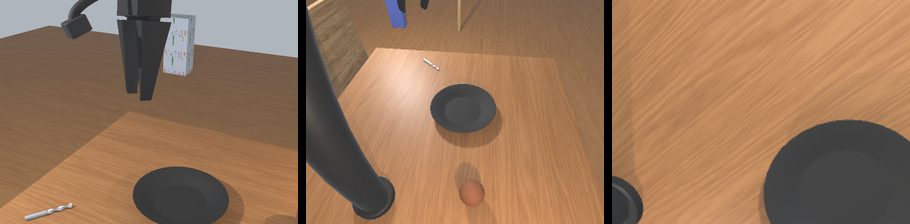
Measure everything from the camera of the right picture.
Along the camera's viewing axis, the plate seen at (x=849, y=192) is 409 mm out.
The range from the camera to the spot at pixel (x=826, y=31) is 377 mm.
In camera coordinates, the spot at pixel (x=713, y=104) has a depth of 421 mm.
